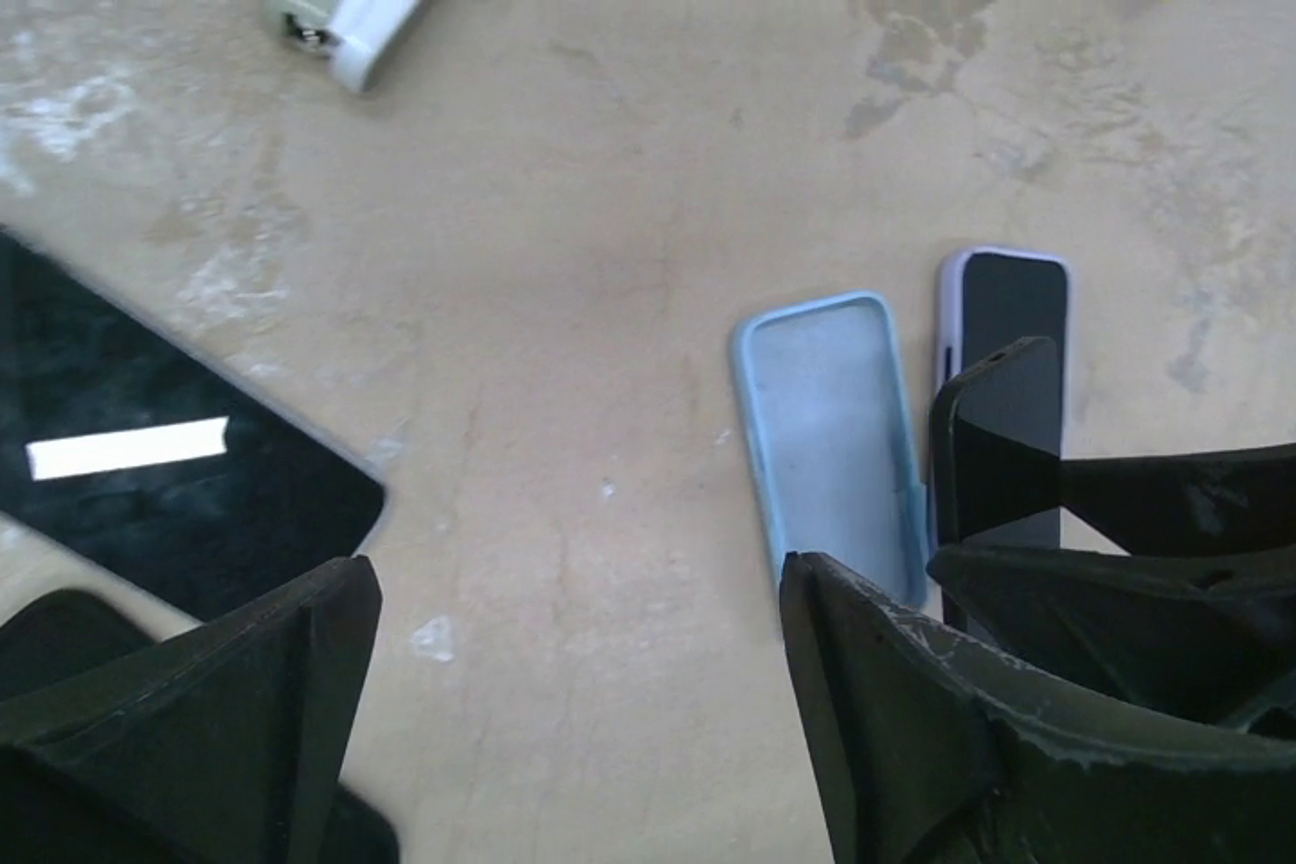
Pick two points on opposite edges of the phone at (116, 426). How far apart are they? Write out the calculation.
Real size ≈ 6.7 cm
Edge pixels: (46, 534), (171, 343)
Size in pixels = √((171 - 46)² + (534 - 343)²) = 228 px
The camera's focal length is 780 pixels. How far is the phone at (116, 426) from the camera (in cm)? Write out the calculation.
Depth = focal length · real size / size in pixels = 780 · 6.7 / 228 = 22.9 cm
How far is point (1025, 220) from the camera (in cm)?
36.6
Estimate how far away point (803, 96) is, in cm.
31.7
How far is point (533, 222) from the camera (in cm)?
28.1
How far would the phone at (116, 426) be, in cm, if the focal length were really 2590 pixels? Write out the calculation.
Depth = focal length · real size / size in pixels = 2590 · 6.7 / 228 = 76.1 cm
